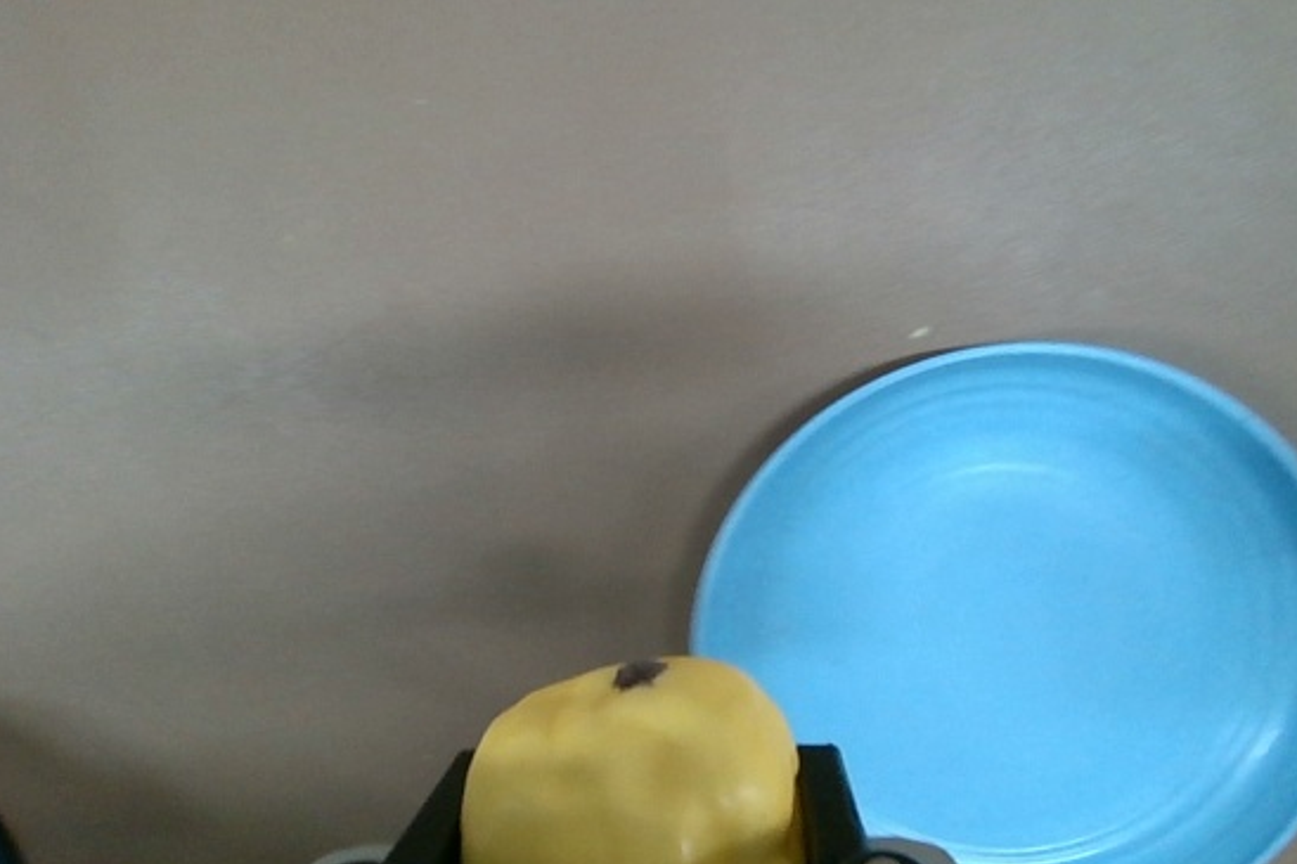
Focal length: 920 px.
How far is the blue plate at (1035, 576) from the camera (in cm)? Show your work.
True size ~ 19.0 cm
Opposite edges: (847, 396), (1282, 848)
Size in pixels = sqrt((1282 - 847)**2 + (848 - 396)**2) = 627 px
Distance = focal length * true size / size in pixels = 920 * 19.0 / 627 = 27.9 cm
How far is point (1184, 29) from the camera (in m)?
0.259
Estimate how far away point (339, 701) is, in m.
0.334
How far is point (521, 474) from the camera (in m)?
0.309
